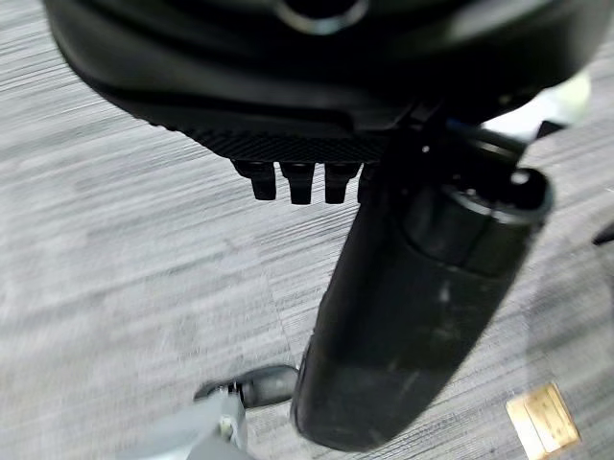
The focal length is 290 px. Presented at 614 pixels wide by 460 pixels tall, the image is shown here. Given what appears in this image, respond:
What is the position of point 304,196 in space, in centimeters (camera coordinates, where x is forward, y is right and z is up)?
(17.5, -1.1, 2.8)

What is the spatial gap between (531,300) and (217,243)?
686mm

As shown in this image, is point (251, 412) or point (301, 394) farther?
point (251, 412)

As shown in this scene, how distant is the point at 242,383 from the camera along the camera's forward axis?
21.34 inches

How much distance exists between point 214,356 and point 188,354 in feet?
0.16

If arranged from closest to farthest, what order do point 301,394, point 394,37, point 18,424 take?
point 394,37 < point 301,394 < point 18,424

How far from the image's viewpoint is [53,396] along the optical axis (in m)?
0.52

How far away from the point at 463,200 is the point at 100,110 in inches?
35.20

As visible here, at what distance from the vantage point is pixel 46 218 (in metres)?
0.60

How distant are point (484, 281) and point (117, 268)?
695 millimetres

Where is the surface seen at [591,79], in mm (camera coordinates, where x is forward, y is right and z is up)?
(827, 770, 472)

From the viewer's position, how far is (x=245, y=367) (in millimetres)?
563

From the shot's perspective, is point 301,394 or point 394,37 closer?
point 394,37

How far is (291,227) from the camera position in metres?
0.64

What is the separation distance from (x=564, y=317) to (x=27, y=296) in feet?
3.58

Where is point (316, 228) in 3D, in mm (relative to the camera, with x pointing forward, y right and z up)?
(642, -15, 31)

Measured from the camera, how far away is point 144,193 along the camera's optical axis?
632 mm

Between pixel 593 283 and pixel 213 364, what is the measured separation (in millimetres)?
833

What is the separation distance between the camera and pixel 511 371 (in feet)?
1.95

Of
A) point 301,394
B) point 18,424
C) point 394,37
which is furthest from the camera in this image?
point 18,424

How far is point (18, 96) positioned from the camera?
67.3 cm

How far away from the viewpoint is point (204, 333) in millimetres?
572

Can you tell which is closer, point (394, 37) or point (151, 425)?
point (394, 37)
